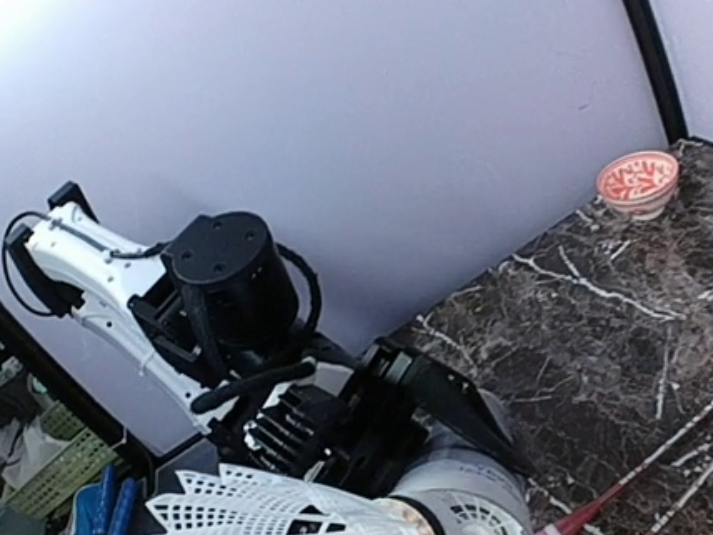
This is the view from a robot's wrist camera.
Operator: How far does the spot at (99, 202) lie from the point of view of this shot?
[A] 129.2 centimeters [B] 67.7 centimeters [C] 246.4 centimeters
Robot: B
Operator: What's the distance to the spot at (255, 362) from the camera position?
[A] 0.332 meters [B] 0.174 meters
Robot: A
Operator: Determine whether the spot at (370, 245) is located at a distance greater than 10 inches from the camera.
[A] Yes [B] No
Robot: A
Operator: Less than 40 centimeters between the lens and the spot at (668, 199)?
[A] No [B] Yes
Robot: A
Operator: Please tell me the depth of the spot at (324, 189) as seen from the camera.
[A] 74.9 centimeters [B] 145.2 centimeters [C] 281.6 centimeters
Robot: A
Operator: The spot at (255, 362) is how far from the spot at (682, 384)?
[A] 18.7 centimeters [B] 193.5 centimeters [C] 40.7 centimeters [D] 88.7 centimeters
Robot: C
